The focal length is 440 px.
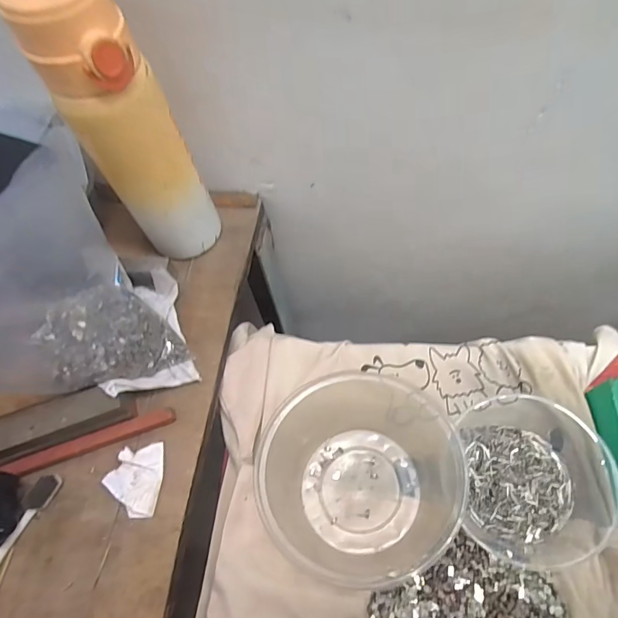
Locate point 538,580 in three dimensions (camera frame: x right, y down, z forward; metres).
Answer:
(0.169, 0.201, 0.299)

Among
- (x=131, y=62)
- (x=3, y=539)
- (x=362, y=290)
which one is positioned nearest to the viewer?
(x=131, y=62)

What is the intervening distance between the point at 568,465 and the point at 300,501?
22.1 centimetres

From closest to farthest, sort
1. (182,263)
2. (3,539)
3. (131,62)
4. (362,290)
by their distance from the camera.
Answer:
(131,62)
(3,539)
(182,263)
(362,290)

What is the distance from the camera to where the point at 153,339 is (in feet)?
1.214

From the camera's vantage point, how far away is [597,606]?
0.289 meters

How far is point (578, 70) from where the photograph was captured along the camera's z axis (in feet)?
1.042

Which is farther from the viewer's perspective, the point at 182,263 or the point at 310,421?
the point at 182,263

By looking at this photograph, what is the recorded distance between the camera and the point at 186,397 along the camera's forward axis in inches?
14.87

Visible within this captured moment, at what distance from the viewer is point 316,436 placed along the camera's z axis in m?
0.370

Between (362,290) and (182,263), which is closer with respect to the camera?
(182,263)

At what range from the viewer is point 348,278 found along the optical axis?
2.076 ft

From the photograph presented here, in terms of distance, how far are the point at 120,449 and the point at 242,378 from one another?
0.114 m

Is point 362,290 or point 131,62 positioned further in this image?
point 362,290

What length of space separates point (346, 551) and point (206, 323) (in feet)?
0.750

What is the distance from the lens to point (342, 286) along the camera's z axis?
2.134ft

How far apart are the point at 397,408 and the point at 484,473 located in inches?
3.57

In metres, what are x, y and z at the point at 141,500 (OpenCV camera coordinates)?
(-0.126, 0.146, 0.333)

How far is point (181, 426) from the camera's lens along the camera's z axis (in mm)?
366

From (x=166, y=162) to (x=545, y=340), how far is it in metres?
0.372

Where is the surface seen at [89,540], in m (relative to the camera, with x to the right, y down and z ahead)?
(-0.164, 0.175, 0.330)

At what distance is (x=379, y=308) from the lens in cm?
66.9
